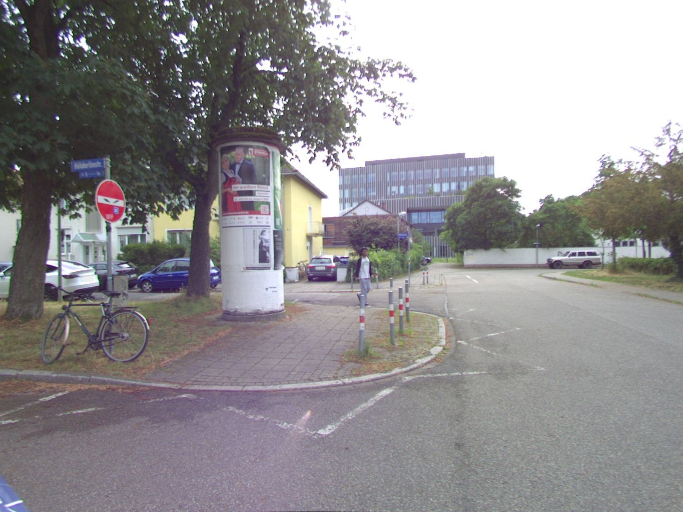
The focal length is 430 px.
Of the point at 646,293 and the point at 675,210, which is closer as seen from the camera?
the point at 646,293

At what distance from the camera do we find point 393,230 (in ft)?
111

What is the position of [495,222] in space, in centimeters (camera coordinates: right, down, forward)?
(1633, -348, 4658)

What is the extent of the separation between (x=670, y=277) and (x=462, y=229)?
25.8m

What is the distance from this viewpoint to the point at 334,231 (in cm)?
5483

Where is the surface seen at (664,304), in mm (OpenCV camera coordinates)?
(9537, 1409, 13205)

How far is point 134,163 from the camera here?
7.34 m

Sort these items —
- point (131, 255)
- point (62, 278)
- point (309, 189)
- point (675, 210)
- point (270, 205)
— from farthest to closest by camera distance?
point (309, 189) > point (131, 255) > point (675, 210) > point (62, 278) > point (270, 205)

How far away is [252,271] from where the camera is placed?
878 cm

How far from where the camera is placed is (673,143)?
19.4 meters

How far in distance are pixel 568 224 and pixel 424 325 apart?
4575cm

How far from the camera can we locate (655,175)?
1950cm

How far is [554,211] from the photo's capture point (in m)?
49.8

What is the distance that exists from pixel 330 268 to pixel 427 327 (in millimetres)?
15667

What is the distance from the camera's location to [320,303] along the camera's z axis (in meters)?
14.7

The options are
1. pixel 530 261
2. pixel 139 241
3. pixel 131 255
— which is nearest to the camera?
pixel 131 255

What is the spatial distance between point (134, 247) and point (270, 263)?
19326 millimetres

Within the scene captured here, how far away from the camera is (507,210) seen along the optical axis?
151 feet

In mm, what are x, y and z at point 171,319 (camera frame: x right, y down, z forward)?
(-3624, 1324, 8880)

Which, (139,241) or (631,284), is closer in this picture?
(631,284)

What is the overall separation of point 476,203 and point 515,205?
5.23 m

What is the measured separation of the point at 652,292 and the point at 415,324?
43.2 ft

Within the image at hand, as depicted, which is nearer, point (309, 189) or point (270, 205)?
point (270, 205)
